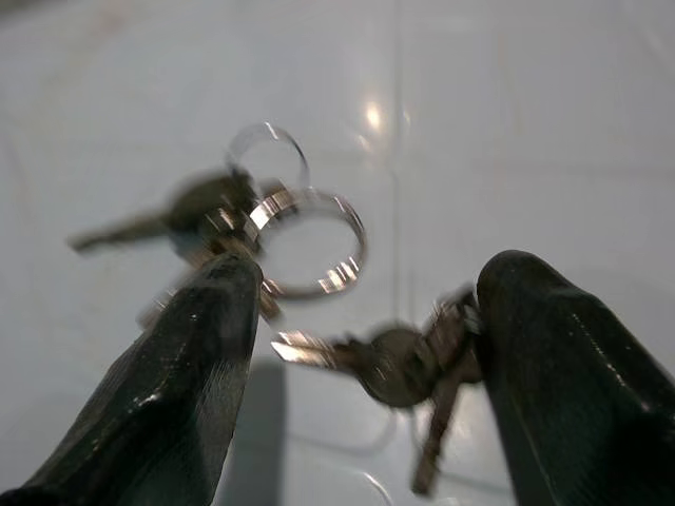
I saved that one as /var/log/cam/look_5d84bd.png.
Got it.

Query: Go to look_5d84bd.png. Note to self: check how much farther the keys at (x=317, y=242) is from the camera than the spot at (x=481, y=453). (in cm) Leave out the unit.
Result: 4.3
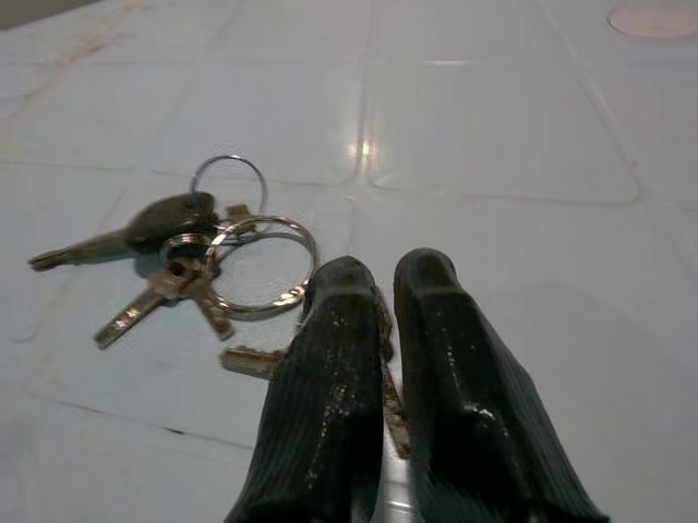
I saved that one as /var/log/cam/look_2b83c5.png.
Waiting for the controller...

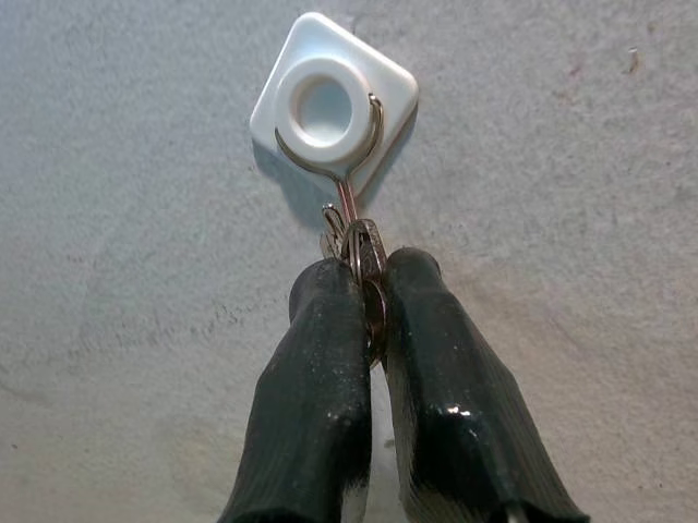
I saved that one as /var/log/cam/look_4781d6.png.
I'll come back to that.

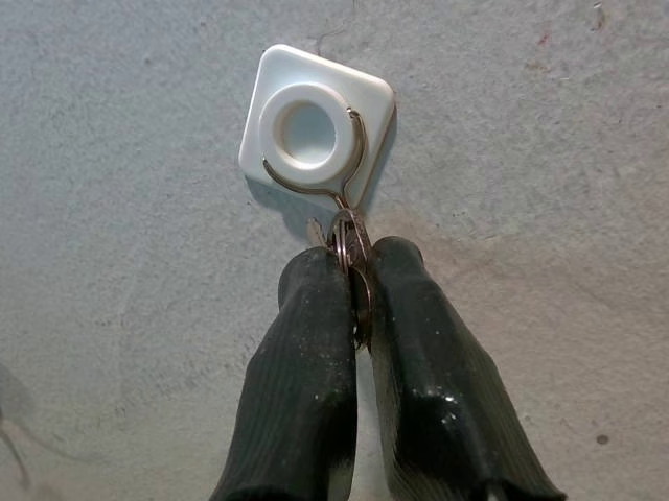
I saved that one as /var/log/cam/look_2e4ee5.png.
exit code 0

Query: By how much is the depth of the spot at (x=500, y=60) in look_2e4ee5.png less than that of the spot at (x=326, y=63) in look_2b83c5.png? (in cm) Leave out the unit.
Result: 14.5
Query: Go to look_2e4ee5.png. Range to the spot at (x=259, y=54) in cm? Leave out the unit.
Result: 12.4
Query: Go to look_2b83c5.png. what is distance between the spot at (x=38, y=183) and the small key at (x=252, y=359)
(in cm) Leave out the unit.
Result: 15.2
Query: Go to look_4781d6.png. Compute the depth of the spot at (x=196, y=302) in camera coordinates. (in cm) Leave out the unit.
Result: 16.7
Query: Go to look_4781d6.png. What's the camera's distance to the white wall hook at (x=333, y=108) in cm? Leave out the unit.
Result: 12.3
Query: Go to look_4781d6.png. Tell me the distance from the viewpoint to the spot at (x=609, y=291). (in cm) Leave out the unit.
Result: 12.1
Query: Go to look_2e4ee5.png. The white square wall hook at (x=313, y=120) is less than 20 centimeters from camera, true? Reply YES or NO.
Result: YES
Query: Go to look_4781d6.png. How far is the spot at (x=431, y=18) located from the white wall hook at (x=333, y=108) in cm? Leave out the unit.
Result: 3.4
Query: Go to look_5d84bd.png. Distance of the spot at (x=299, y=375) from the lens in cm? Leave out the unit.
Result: 11.3
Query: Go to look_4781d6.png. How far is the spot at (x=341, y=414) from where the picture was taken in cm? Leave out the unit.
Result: 5.7
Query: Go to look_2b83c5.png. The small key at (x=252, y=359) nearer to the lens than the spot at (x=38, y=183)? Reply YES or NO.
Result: YES
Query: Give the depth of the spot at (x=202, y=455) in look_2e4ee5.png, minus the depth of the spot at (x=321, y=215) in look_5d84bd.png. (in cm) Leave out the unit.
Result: 5.0
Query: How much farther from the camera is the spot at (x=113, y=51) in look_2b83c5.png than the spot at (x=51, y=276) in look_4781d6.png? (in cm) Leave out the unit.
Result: 11.5
